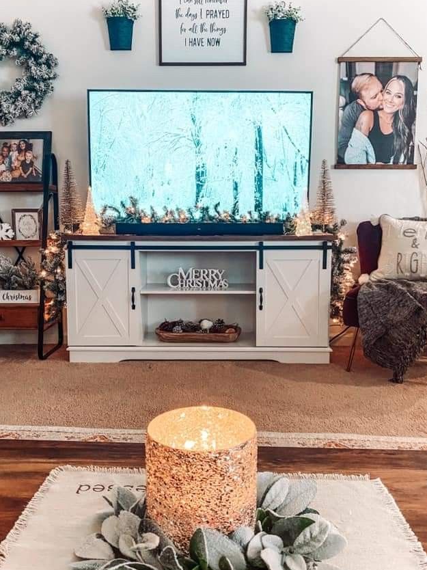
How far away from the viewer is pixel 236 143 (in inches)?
151

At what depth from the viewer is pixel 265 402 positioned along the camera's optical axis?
9.48 feet

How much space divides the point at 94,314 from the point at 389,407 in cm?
174

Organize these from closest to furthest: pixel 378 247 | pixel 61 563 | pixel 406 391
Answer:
pixel 61 563, pixel 406 391, pixel 378 247

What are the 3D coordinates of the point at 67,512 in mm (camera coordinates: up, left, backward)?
(-313, 201, -835)

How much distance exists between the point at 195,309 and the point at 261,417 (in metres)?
1.49

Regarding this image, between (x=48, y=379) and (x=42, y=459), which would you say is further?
(x=48, y=379)

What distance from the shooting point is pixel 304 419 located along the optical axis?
8.73 ft

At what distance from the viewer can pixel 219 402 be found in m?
2.88

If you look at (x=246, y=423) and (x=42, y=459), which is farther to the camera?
(x=42, y=459)

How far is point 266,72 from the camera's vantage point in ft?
12.8

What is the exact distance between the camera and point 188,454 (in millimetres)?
663

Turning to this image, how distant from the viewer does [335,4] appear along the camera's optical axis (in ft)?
12.6

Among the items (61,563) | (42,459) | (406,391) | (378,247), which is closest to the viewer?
(61,563)

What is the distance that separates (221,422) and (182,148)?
323 centimetres

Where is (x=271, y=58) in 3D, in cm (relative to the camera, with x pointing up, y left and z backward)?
(145, -37, -388)

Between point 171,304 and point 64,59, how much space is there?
5.71 feet

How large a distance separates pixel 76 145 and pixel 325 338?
202 centimetres

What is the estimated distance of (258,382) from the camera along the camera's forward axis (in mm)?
3219

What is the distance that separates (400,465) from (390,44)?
3.50m

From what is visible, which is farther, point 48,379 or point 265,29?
point 265,29

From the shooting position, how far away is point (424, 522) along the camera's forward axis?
2.66ft

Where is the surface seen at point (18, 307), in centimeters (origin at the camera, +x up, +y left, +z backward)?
(-14, 120, -370)
